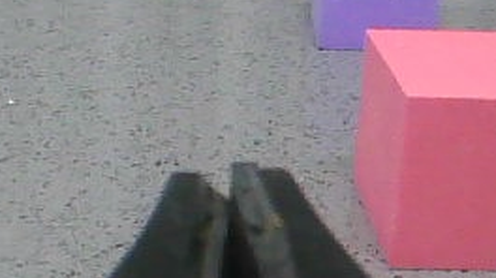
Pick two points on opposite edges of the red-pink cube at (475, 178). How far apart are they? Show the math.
Physical size ≈ 8.3 cm
Endpoints: (472, 269), (480, 33)
Size in the image = √((480 − 472)² + (269 − 33)²) = 236 px
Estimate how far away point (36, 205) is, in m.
0.326
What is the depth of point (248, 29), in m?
0.514
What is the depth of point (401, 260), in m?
0.298
